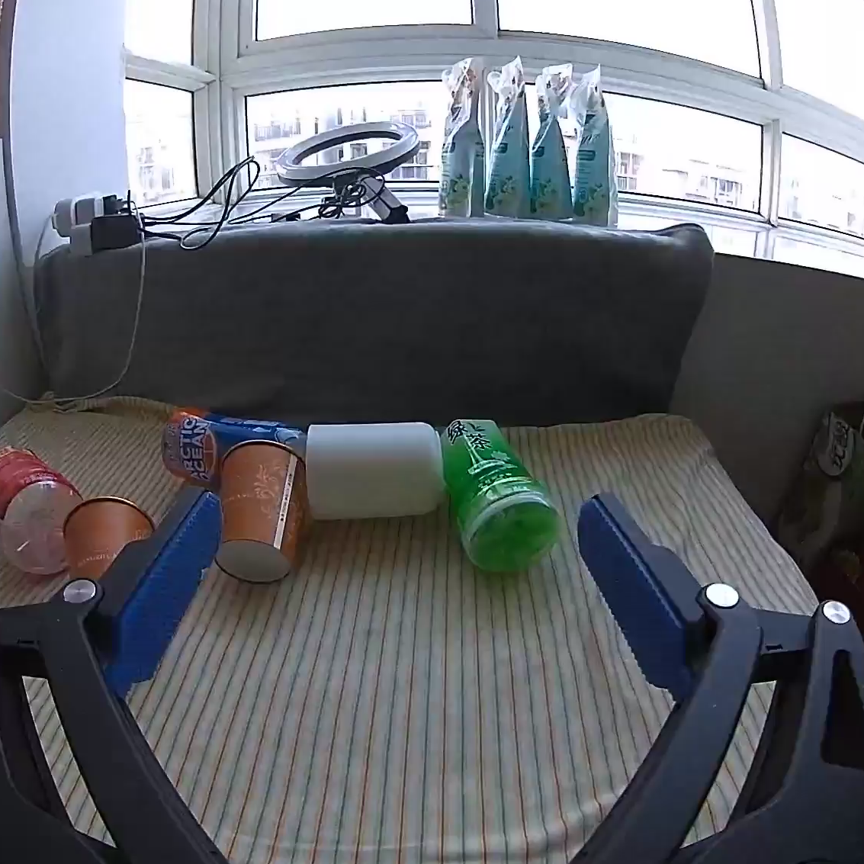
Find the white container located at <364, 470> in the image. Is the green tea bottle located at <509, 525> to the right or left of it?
right
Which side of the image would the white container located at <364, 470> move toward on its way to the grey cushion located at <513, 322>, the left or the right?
right
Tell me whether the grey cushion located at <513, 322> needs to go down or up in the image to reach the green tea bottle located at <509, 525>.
down
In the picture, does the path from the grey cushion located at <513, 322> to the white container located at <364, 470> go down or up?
down
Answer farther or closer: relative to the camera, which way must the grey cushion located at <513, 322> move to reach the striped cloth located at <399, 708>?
closer
